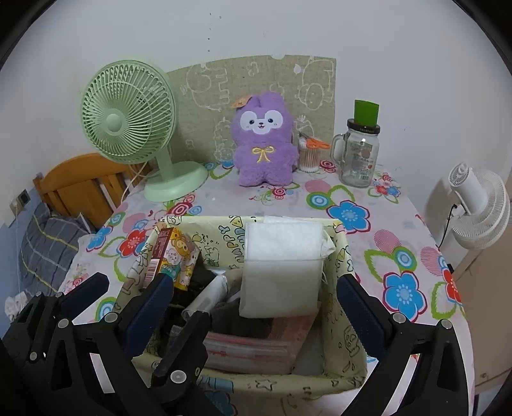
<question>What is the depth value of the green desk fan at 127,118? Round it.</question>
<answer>25 centimeters from the camera.</answer>
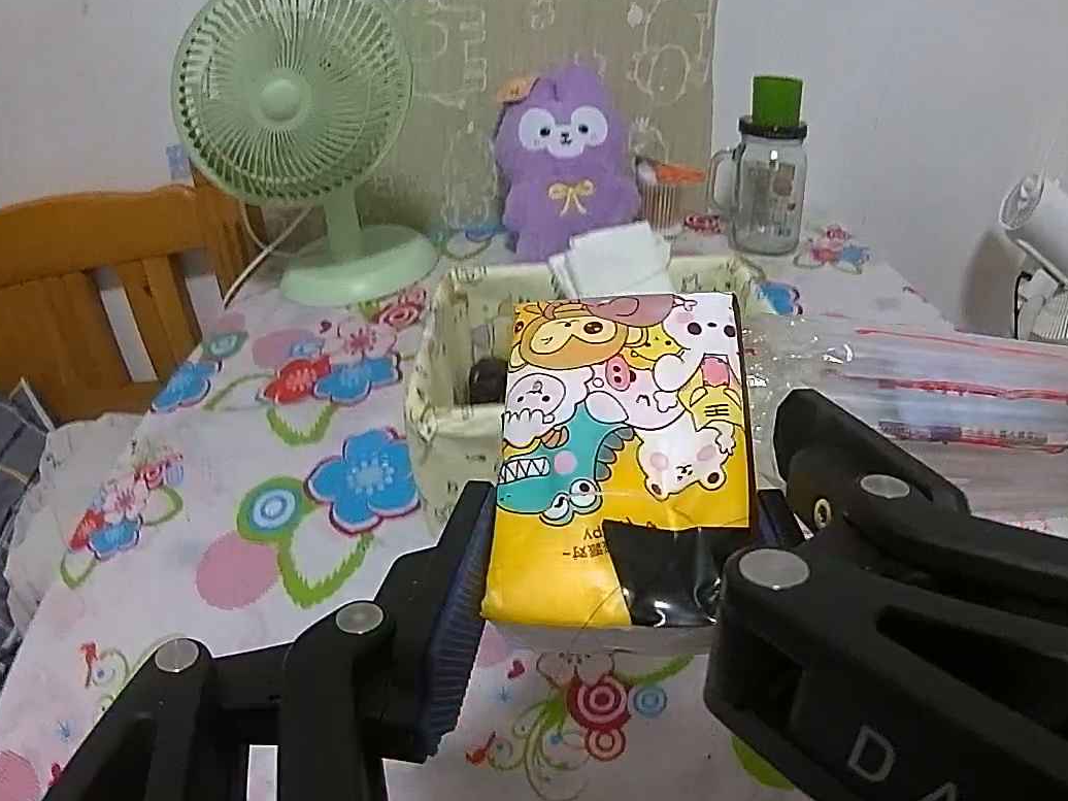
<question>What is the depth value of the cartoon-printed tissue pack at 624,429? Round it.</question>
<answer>11 centimeters from the camera.</answer>
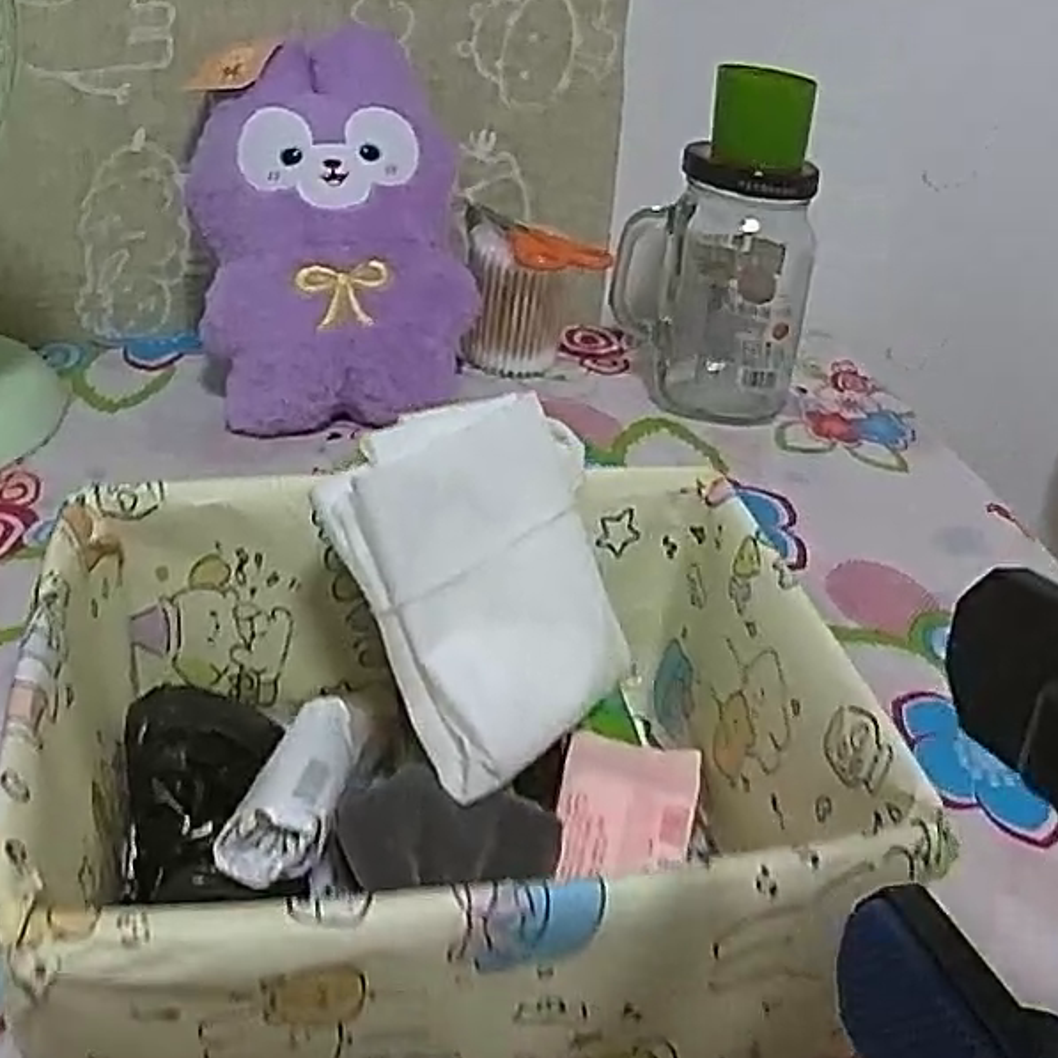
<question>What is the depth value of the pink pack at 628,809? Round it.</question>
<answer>29 centimeters from the camera.</answer>
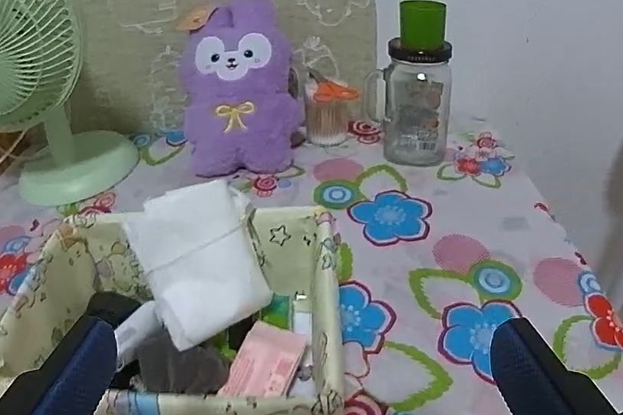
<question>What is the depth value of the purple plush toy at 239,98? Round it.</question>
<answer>52 centimeters from the camera.</answer>
